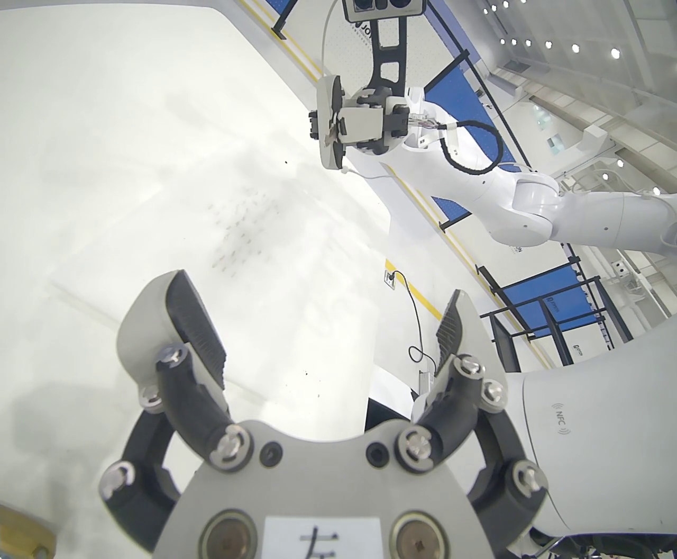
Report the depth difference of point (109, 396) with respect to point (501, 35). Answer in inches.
-185.7 inches
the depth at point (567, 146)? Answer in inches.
155.3 inches
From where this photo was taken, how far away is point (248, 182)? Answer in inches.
13.3 inches
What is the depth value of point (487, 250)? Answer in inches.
149.1 inches
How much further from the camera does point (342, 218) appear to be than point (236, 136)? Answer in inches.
4.7 inches
